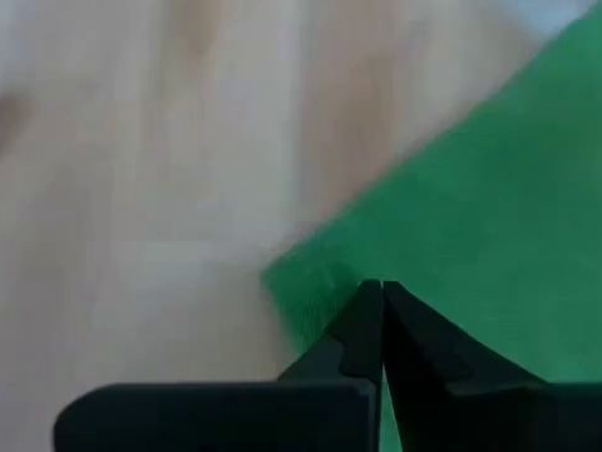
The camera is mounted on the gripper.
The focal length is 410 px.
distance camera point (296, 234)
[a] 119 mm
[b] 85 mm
[a]
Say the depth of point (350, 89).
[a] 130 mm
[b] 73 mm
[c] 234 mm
[a]
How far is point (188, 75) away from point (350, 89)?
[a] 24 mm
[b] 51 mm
[b]
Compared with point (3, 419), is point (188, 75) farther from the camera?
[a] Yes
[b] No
[a]
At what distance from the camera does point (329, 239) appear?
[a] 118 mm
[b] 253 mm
[a]
